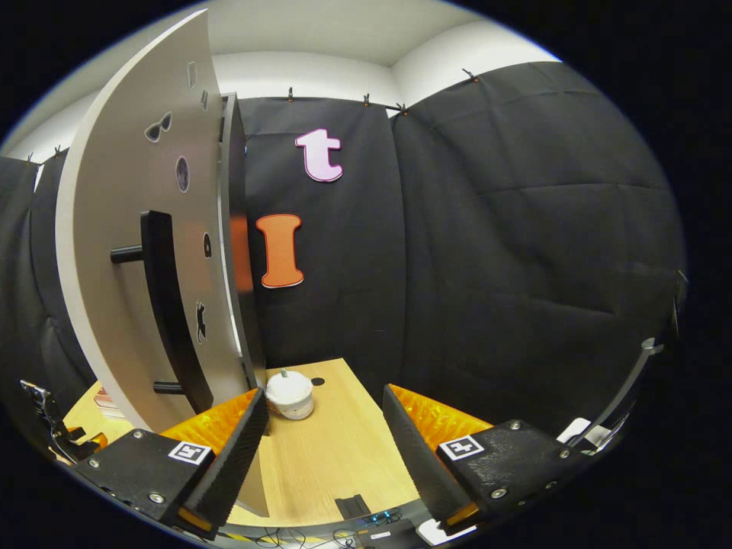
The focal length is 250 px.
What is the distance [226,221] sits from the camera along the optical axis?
1.182 feet

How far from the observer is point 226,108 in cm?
31.5

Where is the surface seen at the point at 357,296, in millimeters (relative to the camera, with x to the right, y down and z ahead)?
(-36, 105, 1035)

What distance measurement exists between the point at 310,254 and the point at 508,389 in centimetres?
94.6

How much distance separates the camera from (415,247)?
1.09 meters

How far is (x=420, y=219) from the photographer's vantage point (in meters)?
1.07

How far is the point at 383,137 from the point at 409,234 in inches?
21.82

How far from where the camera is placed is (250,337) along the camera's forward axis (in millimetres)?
478

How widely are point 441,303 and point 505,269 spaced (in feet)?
1.12

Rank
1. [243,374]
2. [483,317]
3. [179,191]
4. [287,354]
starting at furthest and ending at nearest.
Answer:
[287,354] > [483,317] > [243,374] > [179,191]

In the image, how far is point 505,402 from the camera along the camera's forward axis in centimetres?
65.5

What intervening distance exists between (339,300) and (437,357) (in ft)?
1.72

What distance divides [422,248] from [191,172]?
0.98 m

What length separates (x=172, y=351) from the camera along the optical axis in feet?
0.28

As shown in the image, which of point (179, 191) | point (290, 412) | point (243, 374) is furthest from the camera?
point (290, 412)

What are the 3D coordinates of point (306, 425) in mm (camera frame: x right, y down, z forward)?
(-151, 508, 576)

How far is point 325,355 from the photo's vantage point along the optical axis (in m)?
1.02

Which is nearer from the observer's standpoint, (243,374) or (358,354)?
(243,374)

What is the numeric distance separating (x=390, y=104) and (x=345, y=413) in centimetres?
162.2

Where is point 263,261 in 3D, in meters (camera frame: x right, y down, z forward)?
(-0.379, -0.055, 0.851)

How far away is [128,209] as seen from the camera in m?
0.09

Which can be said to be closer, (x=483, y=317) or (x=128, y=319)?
(x=128, y=319)
